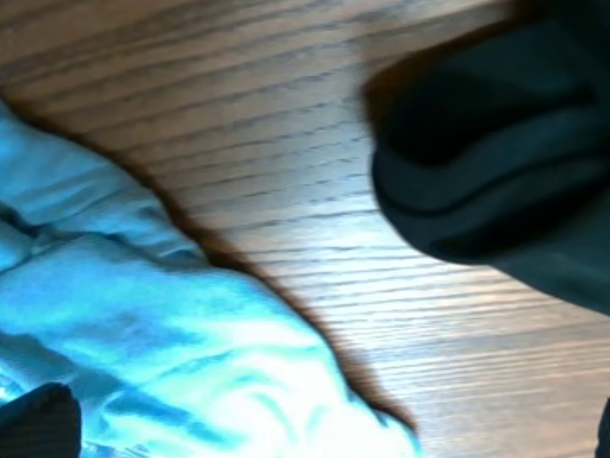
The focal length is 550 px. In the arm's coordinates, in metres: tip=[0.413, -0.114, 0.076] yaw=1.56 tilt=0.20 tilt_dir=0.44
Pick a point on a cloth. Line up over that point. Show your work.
Cloth: at (5, 276)
Where the gripper would land: (316, 167)
Error right in the image ≈ -0.087 m
Error up in the image ≈ -0.018 m
Image right, in the arm's axes = (cos(yaw), sin(yaw)) = (cos(1.56), sin(1.56)) = (0.011, 1.000)
Image up, in the arm's axes = (-sin(yaw), cos(yaw)) = (-1.000, 0.011)
Move = error right * image right + error up * image up = -0.087 * (0.011, 1.000) + (-0.018) * (-1.000, 0.011) = (0.017, -0.087) m
Goal = tip + move = (0.413, -0.114) + (0.017, -0.087) = (0.430, -0.201) m
Distance to move = sqrt(0.017^2 + (-0.087)^2) = 0.089 m
Lined up before the move (within 0.02 m)? 0.089 >= 0.02, so no
